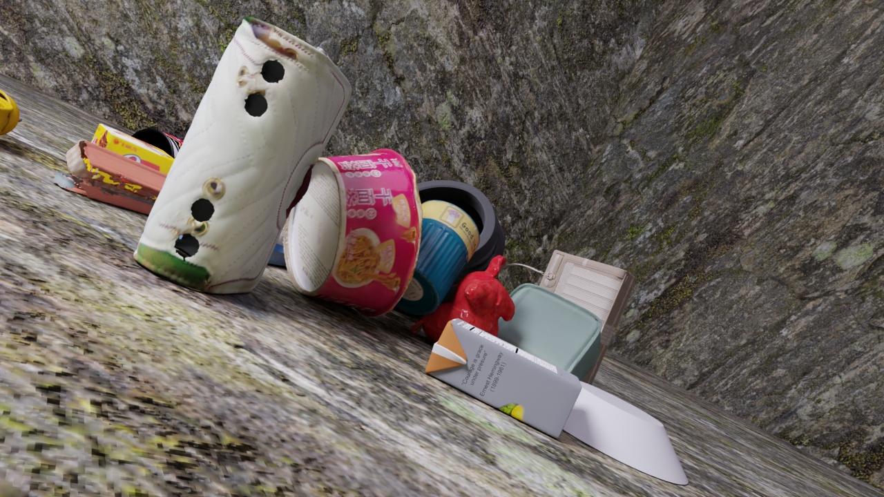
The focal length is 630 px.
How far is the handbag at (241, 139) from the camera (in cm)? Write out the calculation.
Endpoints: (305, 41), (181, 285)
Real size ~ 21.9 cm
Apparent size = sqrt((305 - 181)**2 + (285 - 41)**2) = 274 px
Distance from the camera = focal length * real size / apparent size = 630 * 21.9 / 274 = 50.4 cm
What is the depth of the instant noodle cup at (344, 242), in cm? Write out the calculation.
Endpoints: (378, 149), (377, 315)
Real size ~ 17.0 cm
Apparent size = sqrt((378 - 377)**2 + (315 - 149)**2) = 166 px
Distance from the camera = focal length * real size / apparent size = 630 * 17.0 / 166 = 64.5 cm
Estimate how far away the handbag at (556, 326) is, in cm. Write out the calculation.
Endpoints: (510, 296), (600, 343)
Real size ~ 12.3 cm
Apparent size = sqrt((600 - 510)**2 + (343 - 296)**2) = 102 px
Distance from the camera = focal length * real size / apparent size = 630 * 12.3 / 102 = 76.0 cm
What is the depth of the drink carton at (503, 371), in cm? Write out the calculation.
Endpoints: (435, 343), (571, 411)
Real size ~ 13.3 cm
Apparent size = sqrt((571 - 435)**2 + (411 - 343)**2) = 152 px
Distance from the camera = focal length * real size / apparent size = 630 * 13.3 / 152 = 55.1 cm
